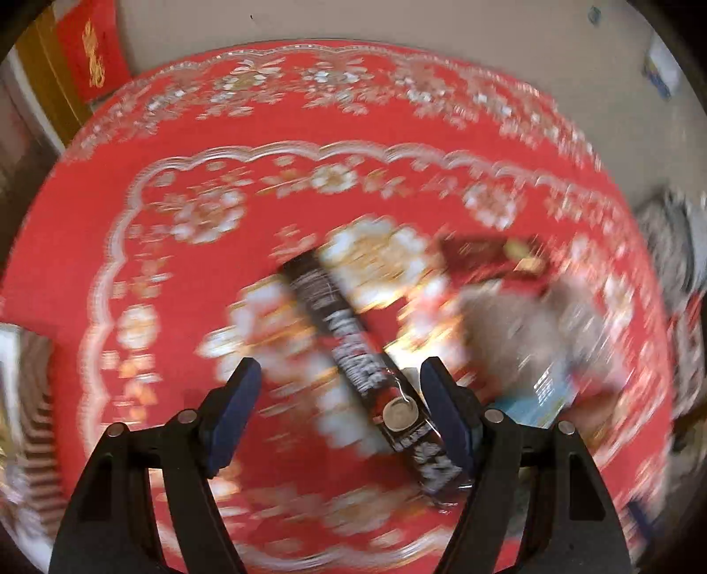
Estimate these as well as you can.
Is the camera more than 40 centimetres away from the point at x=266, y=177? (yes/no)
no
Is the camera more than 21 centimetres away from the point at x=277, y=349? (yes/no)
no
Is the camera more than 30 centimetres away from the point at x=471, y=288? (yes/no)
no
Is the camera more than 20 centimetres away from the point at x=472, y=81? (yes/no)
yes
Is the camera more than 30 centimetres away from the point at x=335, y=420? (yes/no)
no
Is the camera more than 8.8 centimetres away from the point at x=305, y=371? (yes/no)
yes
